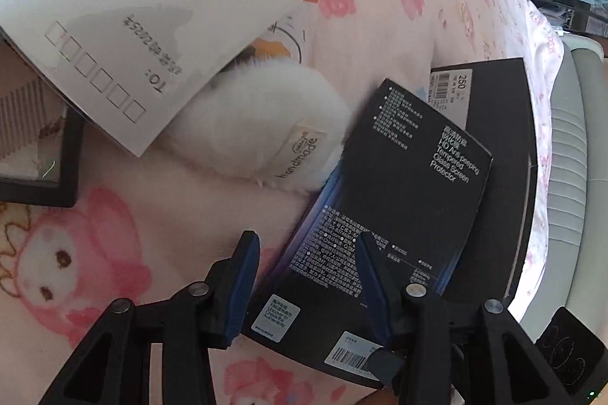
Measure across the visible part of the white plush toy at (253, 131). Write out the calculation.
Physical span ≈ 5.3 cm
Opposite edges: (240, 178), (276, 59)
Span in pixels = √((276 − 240)² + (178 − 59)²) = 124 px
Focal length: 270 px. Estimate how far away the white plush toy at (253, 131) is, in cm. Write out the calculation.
Depth = focal length × physical span / span in pixels = 270 × 5.3 / 124 = 11.5 cm
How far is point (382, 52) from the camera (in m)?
0.171
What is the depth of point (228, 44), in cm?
8.4
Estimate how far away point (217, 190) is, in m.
0.116
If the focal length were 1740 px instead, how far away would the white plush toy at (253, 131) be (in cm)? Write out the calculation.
Depth = focal length × physical span / span in pixels = 1740 × 5.3 / 124 = 74.4 cm
